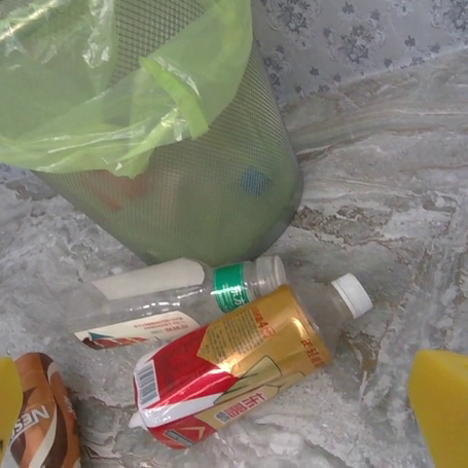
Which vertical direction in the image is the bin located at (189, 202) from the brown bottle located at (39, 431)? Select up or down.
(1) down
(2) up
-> (2) up
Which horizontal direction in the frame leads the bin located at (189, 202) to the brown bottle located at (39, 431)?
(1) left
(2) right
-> (1) left
